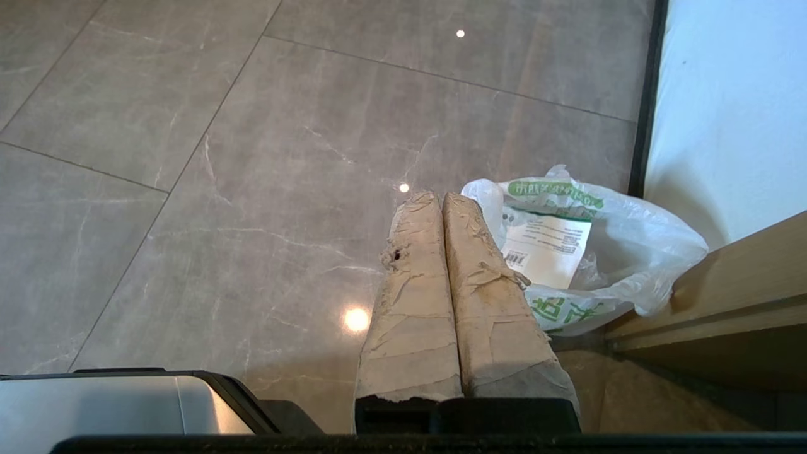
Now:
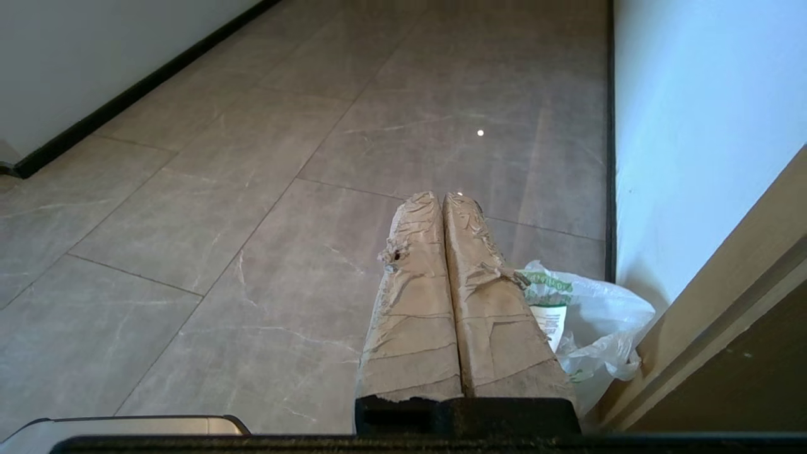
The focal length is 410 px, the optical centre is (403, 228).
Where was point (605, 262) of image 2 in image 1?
[634, 151]
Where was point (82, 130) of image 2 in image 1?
out of view
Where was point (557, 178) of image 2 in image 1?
[587, 37]
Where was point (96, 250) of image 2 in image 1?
[30, 135]
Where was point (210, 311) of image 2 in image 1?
[179, 210]
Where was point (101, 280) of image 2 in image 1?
[46, 173]
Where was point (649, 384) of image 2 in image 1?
[679, 322]
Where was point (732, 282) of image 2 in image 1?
out of view
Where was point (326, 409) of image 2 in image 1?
[318, 319]
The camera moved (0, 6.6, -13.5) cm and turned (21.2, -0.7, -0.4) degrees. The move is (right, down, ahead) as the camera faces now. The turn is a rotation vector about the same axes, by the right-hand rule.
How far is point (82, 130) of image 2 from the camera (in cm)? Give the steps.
Match in image 1: out of view, so can't triangulate
Estimated depth: about 130.1 cm
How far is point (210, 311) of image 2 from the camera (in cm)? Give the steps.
Match in image 1: (179, 210)
Lens distortion: small
Corrected for the turn = (179, 210) rotated by (-21.2, 0.7, 0.4) degrees = (173, 365)
Disparity in y = 365 - 311 = 54 px
Pixels from centre = 365 - 228 = 137 px
Depth = (focal length * move down - pixels from centre * move ahead) / disparity = (410 * 6.6 - 137 * (-13.5)) / 54 = (2706 - (-1849.5)) / 54 = 4555.5 / 54 = 84.4 cm
